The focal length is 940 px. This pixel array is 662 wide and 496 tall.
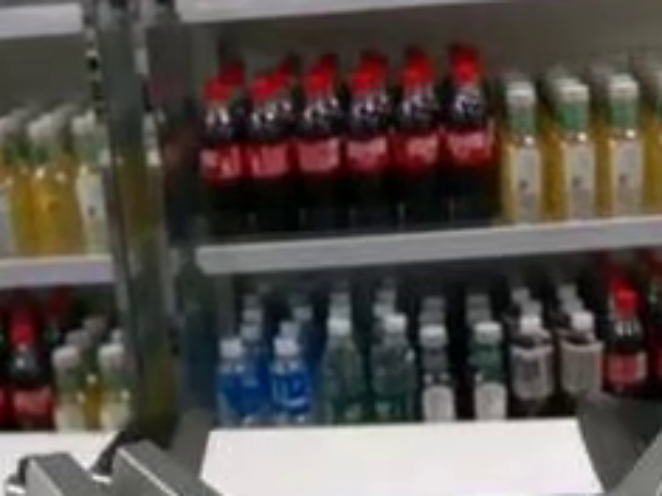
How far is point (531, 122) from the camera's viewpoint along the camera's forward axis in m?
1.294

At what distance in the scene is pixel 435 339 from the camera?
4.436ft

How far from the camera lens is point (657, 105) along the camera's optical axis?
4.196 feet

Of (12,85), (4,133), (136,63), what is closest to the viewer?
(136,63)

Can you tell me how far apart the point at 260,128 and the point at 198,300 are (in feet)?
0.872

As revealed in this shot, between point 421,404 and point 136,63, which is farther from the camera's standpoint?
point 421,404

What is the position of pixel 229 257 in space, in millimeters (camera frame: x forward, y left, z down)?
(1341, 143, 13)

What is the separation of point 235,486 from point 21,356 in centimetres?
95.7

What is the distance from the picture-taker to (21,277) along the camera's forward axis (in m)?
1.376

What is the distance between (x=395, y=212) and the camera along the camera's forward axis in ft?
4.424

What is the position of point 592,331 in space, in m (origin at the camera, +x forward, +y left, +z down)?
(1.370, -0.389, 0.122)

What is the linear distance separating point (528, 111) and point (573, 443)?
799 millimetres

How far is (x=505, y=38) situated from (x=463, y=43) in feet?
0.269

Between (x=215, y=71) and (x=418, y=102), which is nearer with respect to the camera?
(x=418, y=102)

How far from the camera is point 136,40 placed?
3.970ft

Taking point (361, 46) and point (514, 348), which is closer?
point (514, 348)

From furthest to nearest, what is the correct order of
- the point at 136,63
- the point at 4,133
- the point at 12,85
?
the point at 12,85, the point at 4,133, the point at 136,63

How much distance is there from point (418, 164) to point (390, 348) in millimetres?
267

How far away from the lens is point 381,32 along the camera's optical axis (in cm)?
154.1

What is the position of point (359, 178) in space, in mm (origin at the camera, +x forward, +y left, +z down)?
(1332, -42, -99)

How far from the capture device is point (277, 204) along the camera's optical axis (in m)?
1.356

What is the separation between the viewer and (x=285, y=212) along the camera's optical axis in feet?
4.462

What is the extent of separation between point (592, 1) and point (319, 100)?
0.536m
